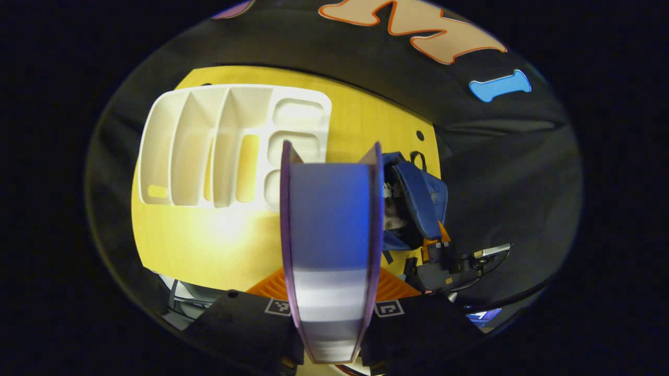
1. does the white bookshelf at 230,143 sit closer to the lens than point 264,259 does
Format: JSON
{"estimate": true}
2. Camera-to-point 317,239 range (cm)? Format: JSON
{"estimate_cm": 6.2}
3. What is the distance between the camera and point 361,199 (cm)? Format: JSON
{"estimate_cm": 6.4}
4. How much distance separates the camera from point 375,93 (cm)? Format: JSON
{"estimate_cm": 52.1}
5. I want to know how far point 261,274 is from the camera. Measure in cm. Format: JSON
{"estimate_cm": 35.9}
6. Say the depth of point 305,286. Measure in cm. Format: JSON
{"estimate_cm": 5.9}
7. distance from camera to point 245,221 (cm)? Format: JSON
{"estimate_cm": 35.7}
